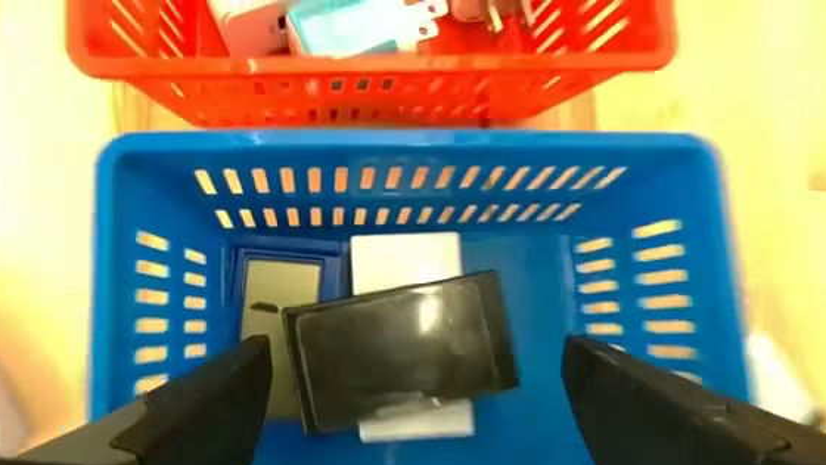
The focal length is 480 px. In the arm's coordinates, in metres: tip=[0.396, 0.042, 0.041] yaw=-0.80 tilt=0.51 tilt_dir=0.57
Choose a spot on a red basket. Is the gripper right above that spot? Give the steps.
Red basket: at (160, 36)
Going straight down, the gripper lands at: (401, 351)
Gap right in the image ≈ -0.073 m
Gap up in the image ≈ 0.094 m
Image right, in the arm's axes = (cos(yaw), sin(yaw)) = (cos(-0.80), sin(-0.80)) = (0.697, -0.717)
Image up, in the arm's axes = (-sin(yaw), cos(yaw)) = (0.717, 0.697)
Move = gap right · image right + gap up · image up = -0.073 · (0.697, -0.717) + 0.094 · (0.717, 0.697) = (0.017, 0.118) m
Target = tip + move = (0.396, 0.042) + (0.017, 0.118) = (0.413, 0.160) m
Length of the move = √(0.017² + 0.118²) = 0.119 m
Lined up (within 0.02 m)? 0.119 ≥ 0.02, so no
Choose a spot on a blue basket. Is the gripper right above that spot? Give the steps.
Blue basket: at (583, 211)
Going straight down, the gripper lands at: (401, 351)
Gap right in the image ≈ 0.065 m
Gap up in the image ≈ 0.047 m
Image right, in the arm's axes = (cos(yaw), sin(yaw)) = (cos(-0.80), sin(-0.80)) = (0.697, -0.717)
Image up, in the arm's axes = (-sin(yaw), cos(yaw)) = (0.717, 0.697)
Move = gap right · image right + gap up · image up = 0.065 · (0.697, -0.717) + 0.047 · (0.717, 0.697) = (0.079, -0.014) m
Target = tip + move = (0.396, 0.042) + (0.079, -0.014) = (0.475, 0.028) m
Length of the move = √(0.079² + (-0.014)²) = 0.080 m
Lined up (within 0.02 m)? 0.080 ≥ 0.02, so no
